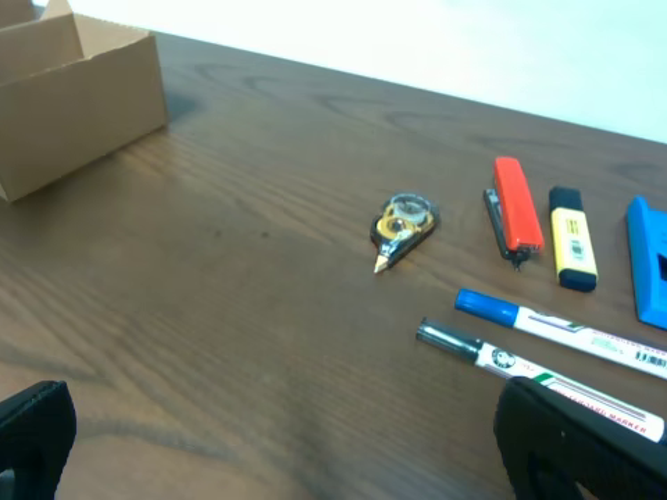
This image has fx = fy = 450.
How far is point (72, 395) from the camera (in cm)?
26.0
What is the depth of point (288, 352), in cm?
28.4
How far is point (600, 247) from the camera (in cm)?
36.2
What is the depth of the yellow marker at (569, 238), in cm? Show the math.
Physical span ≈ 2.7 cm
Endpoints: (553, 241), (589, 236)
Span in pixels = √((589 − 553)² + (241 − 236)²) = 36 px
Depth = focal length × physical span ÷ span in pixels = 450 × 2.7 ÷ 36 = 33.8 cm
